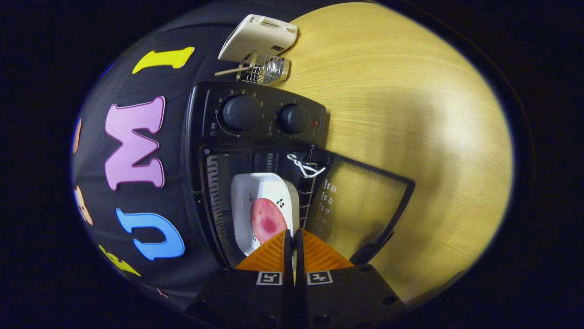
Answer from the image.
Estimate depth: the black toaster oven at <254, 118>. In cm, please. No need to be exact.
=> roughly 13 centimetres
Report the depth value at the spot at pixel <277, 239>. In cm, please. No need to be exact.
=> roughly 12 centimetres
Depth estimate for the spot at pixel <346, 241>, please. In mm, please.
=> roughly 185 millimetres
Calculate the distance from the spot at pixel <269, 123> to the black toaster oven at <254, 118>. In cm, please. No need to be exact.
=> roughly 2 centimetres
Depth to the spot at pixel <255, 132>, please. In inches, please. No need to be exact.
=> roughly 6 inches
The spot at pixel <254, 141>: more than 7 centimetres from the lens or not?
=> yes
